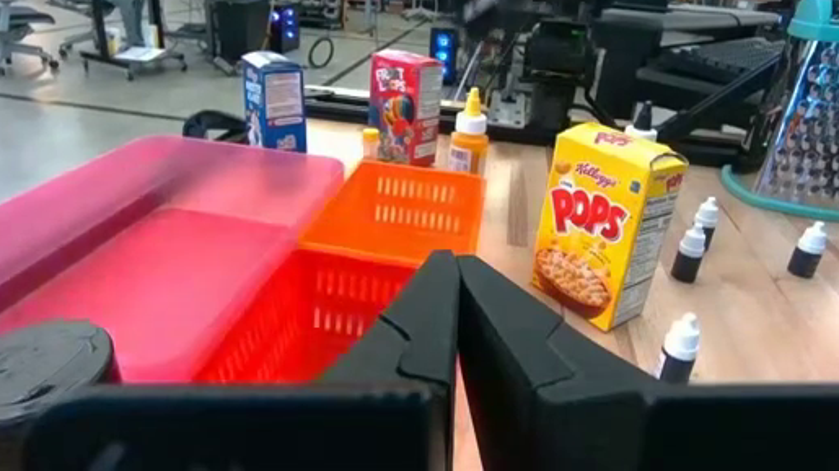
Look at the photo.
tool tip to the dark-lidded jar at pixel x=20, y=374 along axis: 2.5 cm
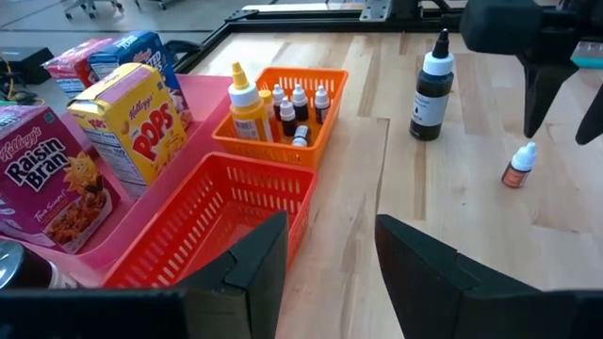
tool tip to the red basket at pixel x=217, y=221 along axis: 16.9 cm
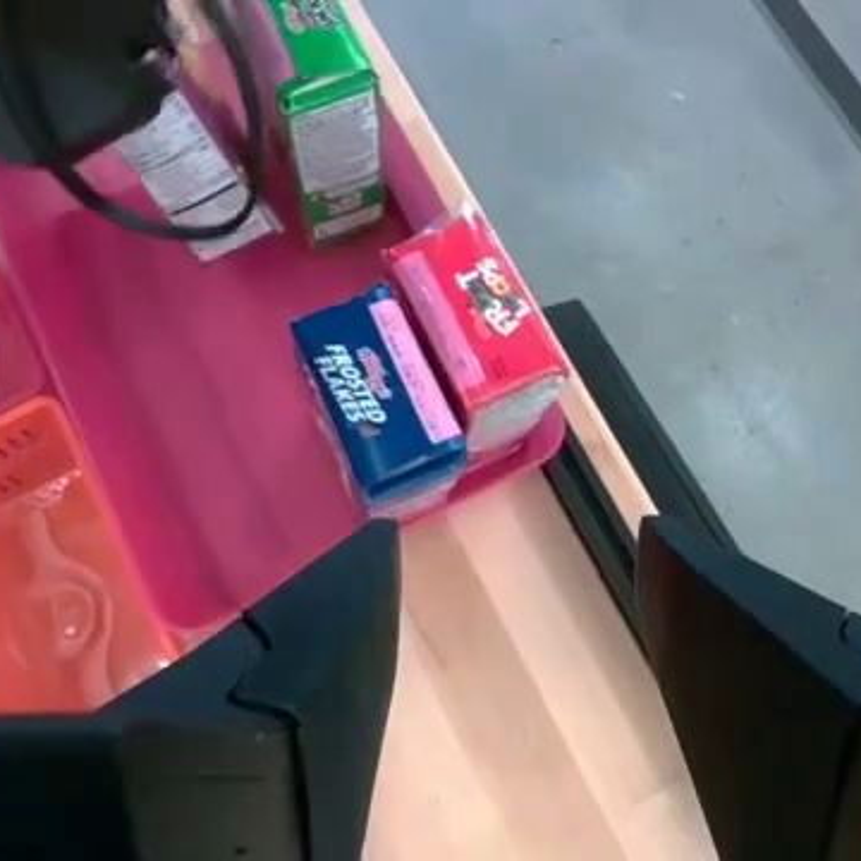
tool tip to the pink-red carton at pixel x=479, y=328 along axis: 17.2 cm
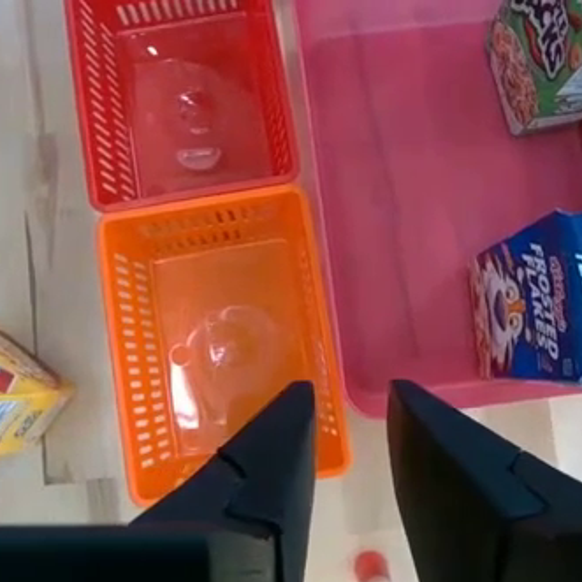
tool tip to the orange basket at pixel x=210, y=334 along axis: 22.7 cm
